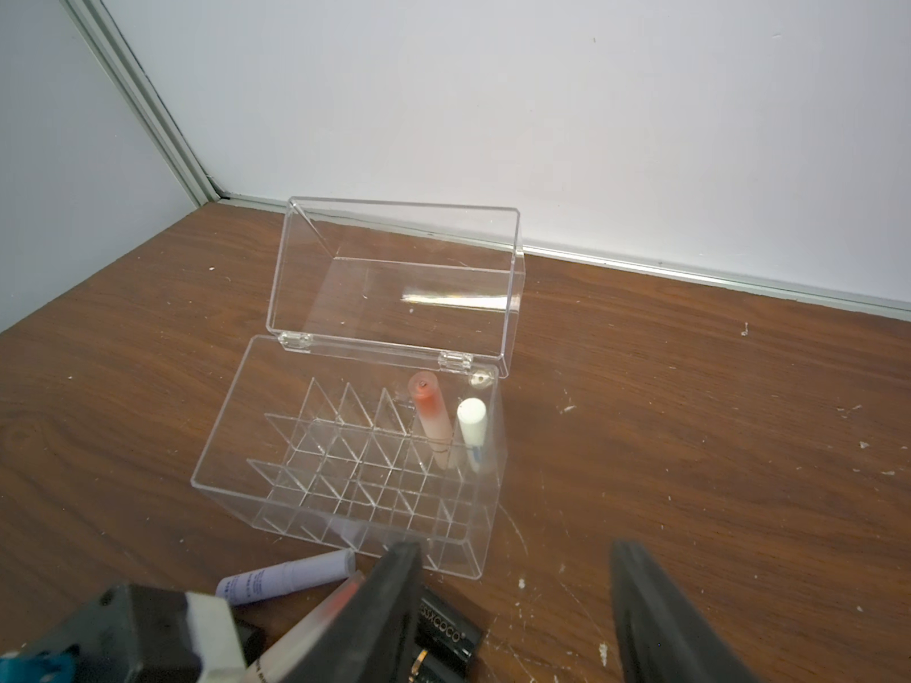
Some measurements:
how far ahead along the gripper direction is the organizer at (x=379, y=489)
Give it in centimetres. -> 15.9 cm
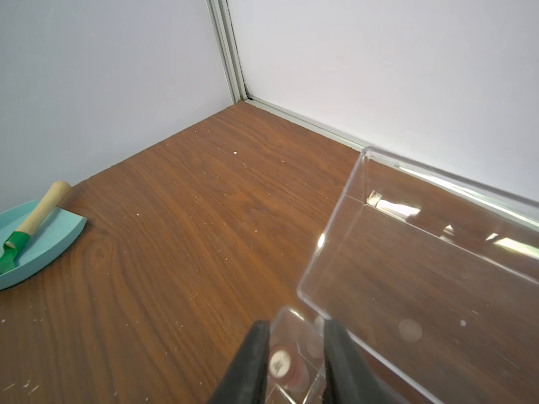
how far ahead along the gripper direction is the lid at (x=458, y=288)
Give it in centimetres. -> 11.4 cm
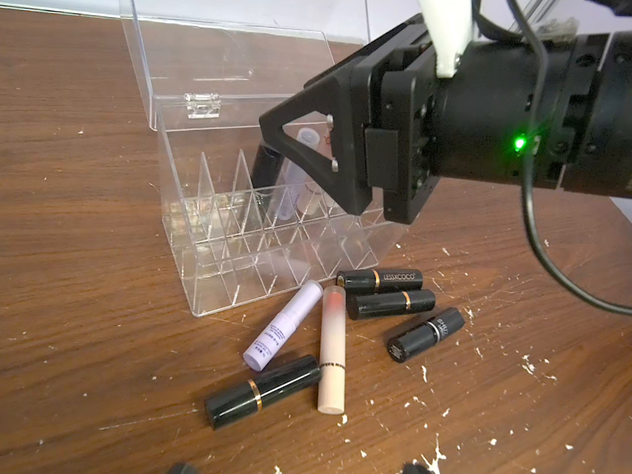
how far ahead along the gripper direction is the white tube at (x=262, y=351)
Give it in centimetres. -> 13.0 cm
